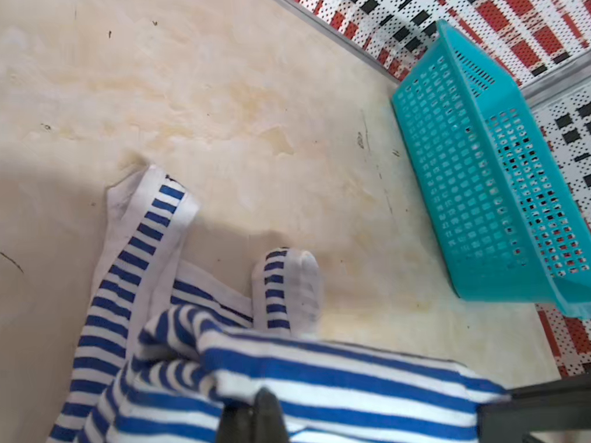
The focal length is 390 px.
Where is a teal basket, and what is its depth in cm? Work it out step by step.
Position in the image: (519, 249)
Opposite edges: (423, 58), (542, 302)
Size in the image = sqrt((542 - 423)**2 + (302 - 58)**2) = 271 px
True size ~ 29.6 cm
Depth = focal length * true size / size in the image = 390 * 29.6 / 271 = 42.6 cm
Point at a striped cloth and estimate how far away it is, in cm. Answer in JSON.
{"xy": [379, 411], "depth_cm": 11.7}
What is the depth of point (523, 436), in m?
0.161
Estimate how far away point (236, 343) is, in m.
0.096
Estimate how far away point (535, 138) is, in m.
0.613
